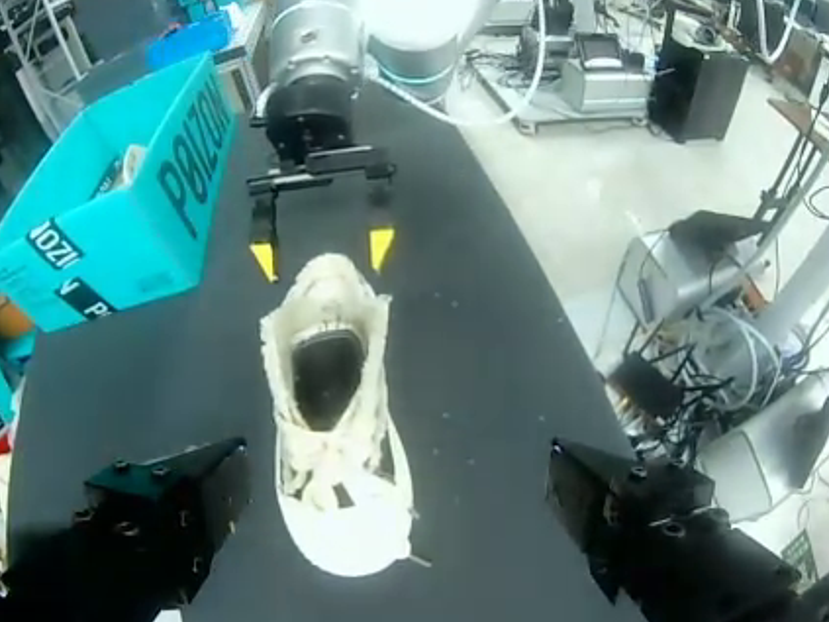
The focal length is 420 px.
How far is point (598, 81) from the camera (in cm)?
152.6
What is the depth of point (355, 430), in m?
0.241
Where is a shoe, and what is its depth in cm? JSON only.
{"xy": [332, 434], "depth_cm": 23.7}
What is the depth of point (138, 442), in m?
0.336
